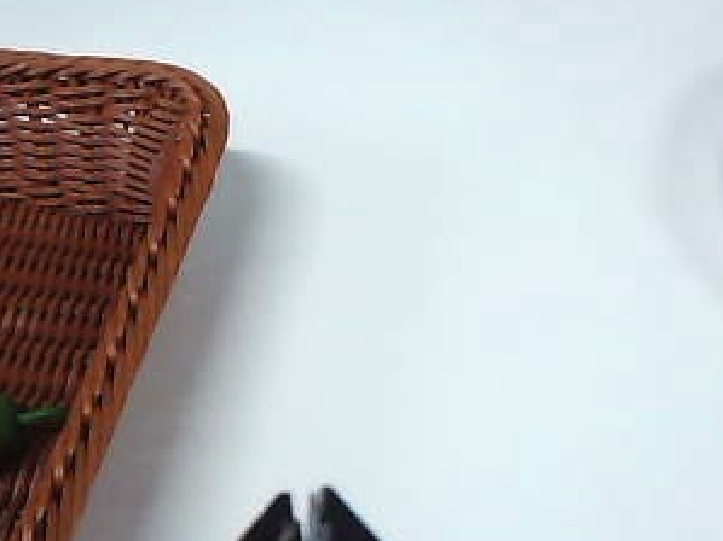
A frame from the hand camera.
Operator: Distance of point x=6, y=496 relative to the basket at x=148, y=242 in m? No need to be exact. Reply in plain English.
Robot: Around 0.09 metres, point to point.
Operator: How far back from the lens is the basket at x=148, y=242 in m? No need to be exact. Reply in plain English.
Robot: That's 0.35 metres.
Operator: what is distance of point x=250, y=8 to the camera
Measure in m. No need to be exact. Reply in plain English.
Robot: Somewhere near 0.54 metres.
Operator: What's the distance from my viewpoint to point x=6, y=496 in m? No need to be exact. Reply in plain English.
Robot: Around 0.34 metres.
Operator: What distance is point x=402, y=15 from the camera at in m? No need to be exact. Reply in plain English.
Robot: About 0.53 metres.
